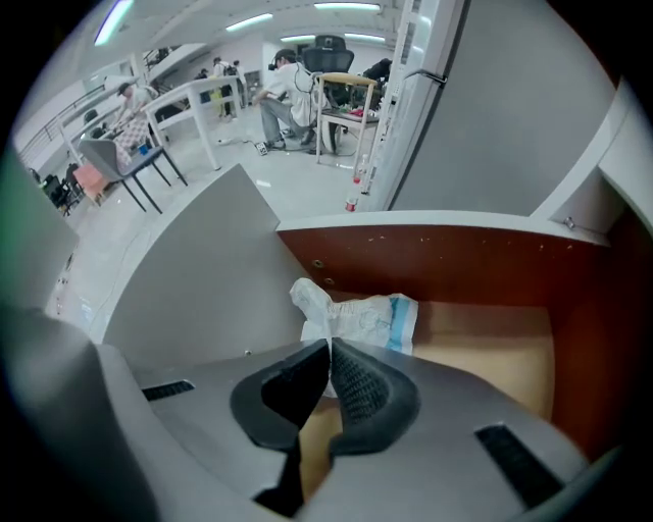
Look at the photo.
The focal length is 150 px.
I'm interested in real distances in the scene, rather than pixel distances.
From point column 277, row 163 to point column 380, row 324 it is 1620 millimeters.
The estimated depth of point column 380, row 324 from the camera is 131 millimeters.
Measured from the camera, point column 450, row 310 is 170 millimeters away.
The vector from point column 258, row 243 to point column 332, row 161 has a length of 1608 millimeters.
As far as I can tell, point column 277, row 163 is 1305 millimeters from the camera.
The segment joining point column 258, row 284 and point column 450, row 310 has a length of 235 millimeters.
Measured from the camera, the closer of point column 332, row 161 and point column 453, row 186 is point column 453, row 186.
